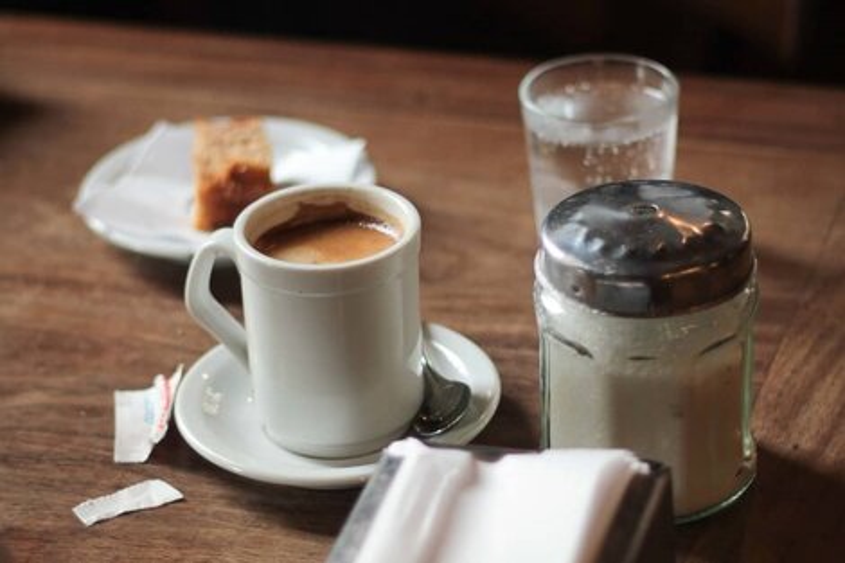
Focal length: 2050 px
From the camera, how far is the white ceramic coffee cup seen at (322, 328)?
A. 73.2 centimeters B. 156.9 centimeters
A. 73.2 centimeters

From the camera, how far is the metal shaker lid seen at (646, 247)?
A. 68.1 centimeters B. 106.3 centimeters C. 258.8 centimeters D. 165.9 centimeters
A. 68.1 centimeters

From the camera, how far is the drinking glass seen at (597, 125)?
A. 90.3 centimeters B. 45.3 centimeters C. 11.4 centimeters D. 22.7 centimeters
A. 90.3 centimeters

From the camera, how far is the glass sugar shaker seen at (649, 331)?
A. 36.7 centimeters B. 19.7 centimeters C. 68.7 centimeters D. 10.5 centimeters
C. 68.7 centimeters

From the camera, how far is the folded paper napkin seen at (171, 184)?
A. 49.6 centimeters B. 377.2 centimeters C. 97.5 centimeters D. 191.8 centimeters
C. 97.5 centimeters

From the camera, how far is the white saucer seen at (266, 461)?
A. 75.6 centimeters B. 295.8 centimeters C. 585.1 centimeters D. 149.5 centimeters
A. 75.6 centimeters

